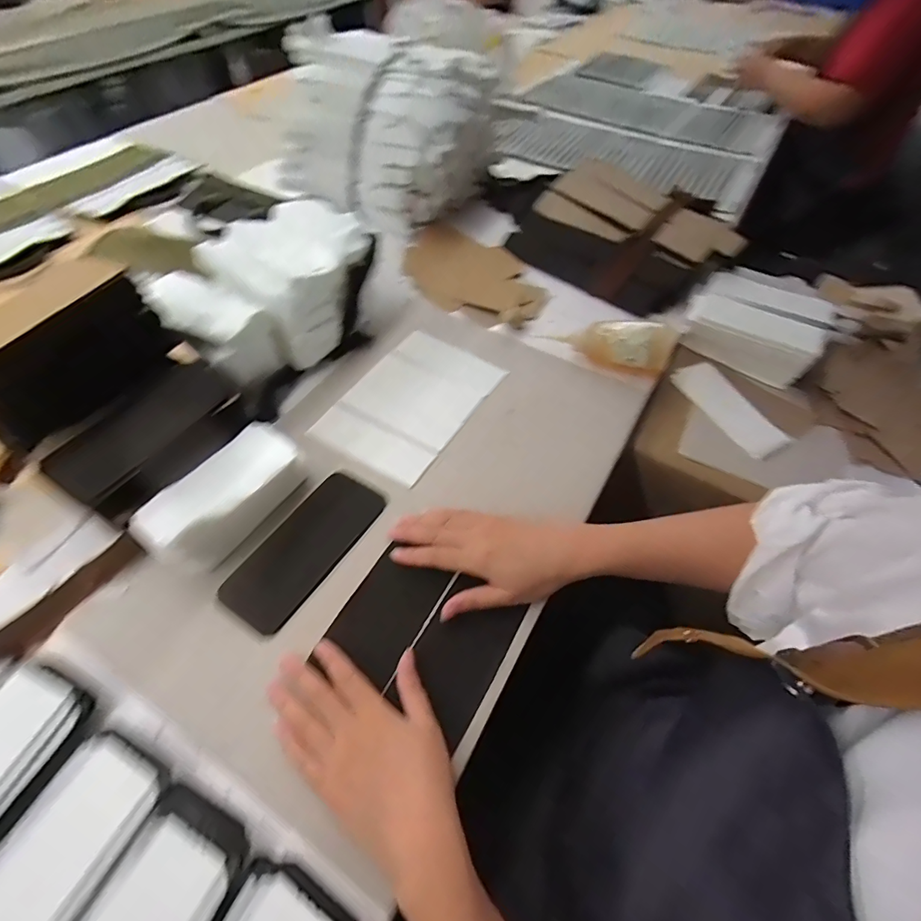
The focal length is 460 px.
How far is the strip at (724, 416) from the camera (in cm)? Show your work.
Edges: (682, 368), (775, 452)
Physical span: about 16.0 cm
Span in pixels = sqrt((775 - 682)^2 + (452 - 368)^2) = 125 px
Depth = focal length * physical span / span in pixels = 460 * 16.0 / 125 = 58.9 cm
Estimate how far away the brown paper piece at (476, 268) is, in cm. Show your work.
Edges: (405, 249), (542, 310)
Physical span: about 23.3 cm
Span in pixels = sqrt((542 - 405)^2 + (310 - 249)^2) = 150 px
Depth = focal length * physical span / span in pixels = 460 * 23.3 / 150 = 71.5 cm
